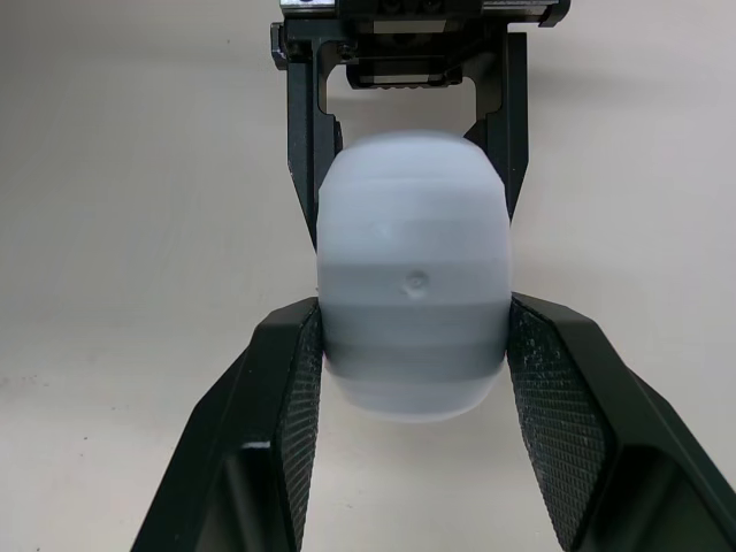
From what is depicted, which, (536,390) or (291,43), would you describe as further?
(291,43)

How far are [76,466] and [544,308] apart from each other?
0.193 m

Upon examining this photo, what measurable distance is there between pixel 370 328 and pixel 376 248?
16mm

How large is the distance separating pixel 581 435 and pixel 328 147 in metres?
0.096

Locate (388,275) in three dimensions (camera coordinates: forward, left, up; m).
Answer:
(0.087, -0.003, 0.000)

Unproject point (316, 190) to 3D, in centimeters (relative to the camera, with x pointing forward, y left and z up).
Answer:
(12.5, 1.5, 2.4)

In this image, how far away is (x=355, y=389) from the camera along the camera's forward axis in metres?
0.097

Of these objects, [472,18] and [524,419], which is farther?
[472,18]

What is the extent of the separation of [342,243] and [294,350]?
2.8 cm

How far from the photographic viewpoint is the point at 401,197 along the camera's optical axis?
88 mm

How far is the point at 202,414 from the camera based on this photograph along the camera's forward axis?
64 millimetres

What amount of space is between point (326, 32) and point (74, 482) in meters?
0.193

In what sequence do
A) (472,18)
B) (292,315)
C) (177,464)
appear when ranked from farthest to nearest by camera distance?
(472,18)
(292,315)
(177,464)

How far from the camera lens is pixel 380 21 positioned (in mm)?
120

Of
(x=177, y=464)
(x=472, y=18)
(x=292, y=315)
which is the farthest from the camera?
(x=472, y=18)

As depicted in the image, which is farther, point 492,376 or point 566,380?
point 492,376

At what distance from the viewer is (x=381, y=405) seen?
96mm

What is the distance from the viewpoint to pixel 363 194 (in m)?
0.091

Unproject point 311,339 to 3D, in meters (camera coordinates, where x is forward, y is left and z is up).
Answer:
(0.085, 0.011, -0.012)

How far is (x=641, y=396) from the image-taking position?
0.062m

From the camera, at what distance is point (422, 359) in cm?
9.0

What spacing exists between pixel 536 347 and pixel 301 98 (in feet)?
0.307

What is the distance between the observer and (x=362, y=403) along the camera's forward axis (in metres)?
0.098
